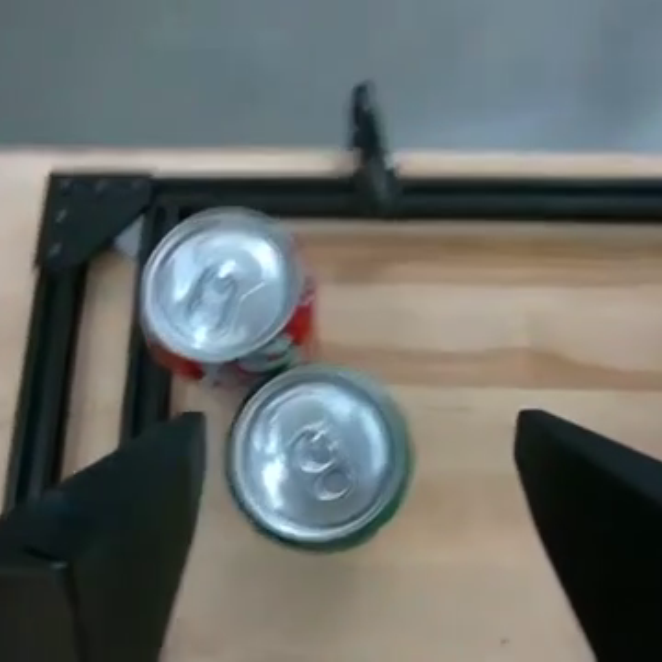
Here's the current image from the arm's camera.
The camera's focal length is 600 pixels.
The black frame rail seen at <98, 203>: nearer than 500 millimetres to the end effector's fingertips?
yes
Give the sideways, vertical and forward/back distances from the fingertips to the can seen at <319, 442>. (Unit: mm)
left by 8 millimetres, down by 46 millimetres, forward by 78 millimetres
